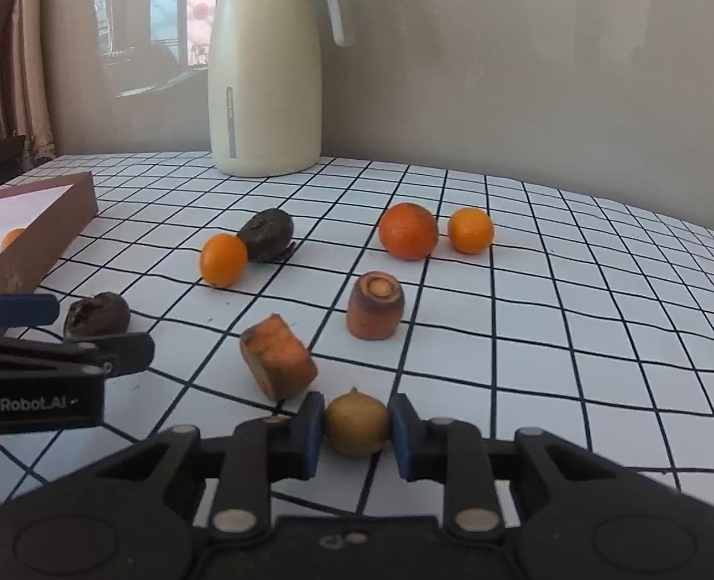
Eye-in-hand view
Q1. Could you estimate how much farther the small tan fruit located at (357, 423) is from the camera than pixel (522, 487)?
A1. 0.051 meters

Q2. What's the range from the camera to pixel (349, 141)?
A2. 0.529 meters

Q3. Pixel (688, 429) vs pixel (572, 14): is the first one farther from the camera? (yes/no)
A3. No

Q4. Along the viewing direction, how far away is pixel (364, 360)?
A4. 0.205 meters

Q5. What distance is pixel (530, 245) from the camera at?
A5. 0.323 meters

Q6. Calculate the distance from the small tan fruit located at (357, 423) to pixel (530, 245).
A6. 0.256 meters

